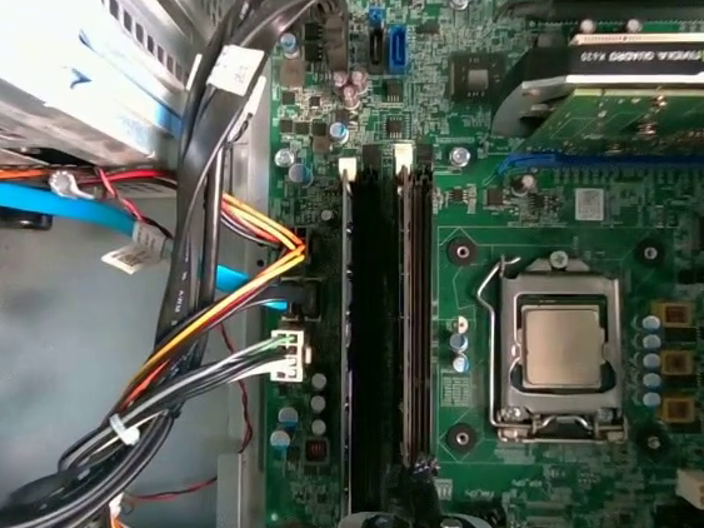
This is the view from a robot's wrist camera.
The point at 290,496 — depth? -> The point at 290,496 sits about 20.2 cm away.
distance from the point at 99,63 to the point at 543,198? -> My estimate is 16.0 cm.
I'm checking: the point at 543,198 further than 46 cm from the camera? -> Nope
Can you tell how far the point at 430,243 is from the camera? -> Roughly 19.4 cm from the viewpoint.
